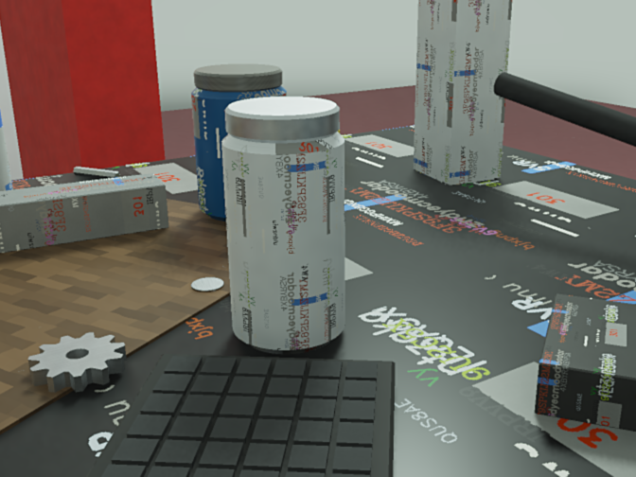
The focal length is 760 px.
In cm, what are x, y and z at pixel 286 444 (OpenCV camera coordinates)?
(-1.4, 9.2, 33.8)

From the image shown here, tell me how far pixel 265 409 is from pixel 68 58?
1.352m

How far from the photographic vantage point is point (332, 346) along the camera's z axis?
455 mm

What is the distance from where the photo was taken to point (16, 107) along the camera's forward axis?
213.7cm

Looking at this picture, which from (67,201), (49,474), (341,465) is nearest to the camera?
(341,465)

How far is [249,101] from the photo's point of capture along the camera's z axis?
44.0 cm

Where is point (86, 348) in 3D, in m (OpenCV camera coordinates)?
(-0.131, 0.063, 0.434)

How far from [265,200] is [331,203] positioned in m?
0.038

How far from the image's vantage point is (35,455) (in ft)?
1.180

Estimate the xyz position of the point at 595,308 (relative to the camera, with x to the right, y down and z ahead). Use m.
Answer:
(0.161, 0.040, 0.431)

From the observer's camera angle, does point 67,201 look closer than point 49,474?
No

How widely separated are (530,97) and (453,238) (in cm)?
14.3

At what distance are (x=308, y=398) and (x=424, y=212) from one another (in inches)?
14.28

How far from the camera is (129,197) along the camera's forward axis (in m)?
0.638

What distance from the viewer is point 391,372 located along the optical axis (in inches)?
15.65

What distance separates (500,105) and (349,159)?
19.8 cm

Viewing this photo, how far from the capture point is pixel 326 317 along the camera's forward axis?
17.44 inches

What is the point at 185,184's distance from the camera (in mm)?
804

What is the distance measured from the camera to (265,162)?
1.323 ft

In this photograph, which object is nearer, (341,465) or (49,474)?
(341,465)

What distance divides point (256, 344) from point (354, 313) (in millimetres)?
82

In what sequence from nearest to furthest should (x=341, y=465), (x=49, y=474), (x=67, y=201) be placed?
(x=341, y=465)
(x=49, y=474)
(x=67, y=201)
